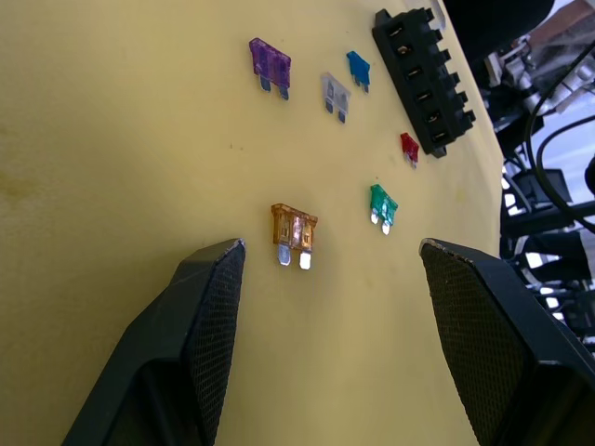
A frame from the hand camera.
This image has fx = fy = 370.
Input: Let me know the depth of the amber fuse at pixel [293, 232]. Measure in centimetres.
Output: 11.7
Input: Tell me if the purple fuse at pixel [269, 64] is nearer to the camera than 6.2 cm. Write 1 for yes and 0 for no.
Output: 0
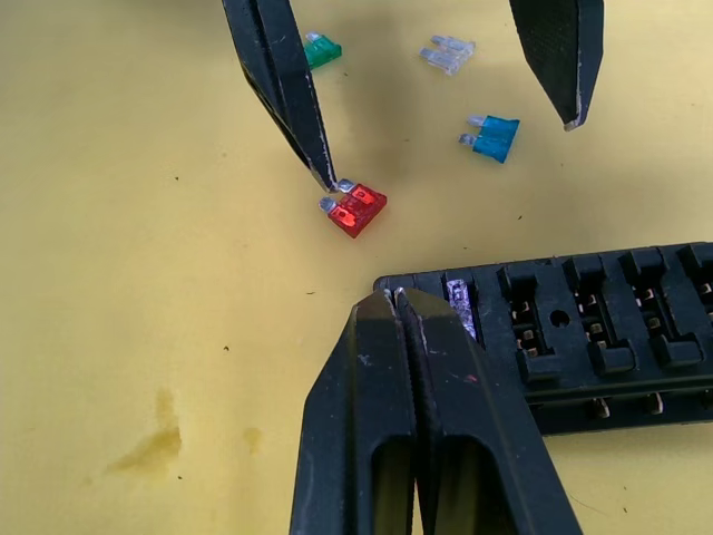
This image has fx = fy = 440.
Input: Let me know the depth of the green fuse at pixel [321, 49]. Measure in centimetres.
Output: 18.1
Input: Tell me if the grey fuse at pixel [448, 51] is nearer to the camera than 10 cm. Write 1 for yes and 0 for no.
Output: 0
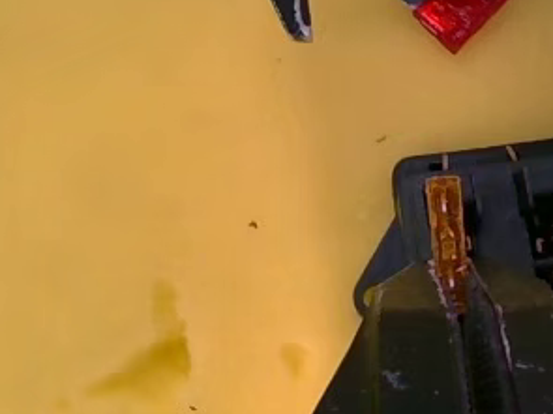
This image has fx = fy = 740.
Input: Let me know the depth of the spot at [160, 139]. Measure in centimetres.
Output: 16.1
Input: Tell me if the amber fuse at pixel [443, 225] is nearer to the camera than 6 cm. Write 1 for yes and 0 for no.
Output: 0
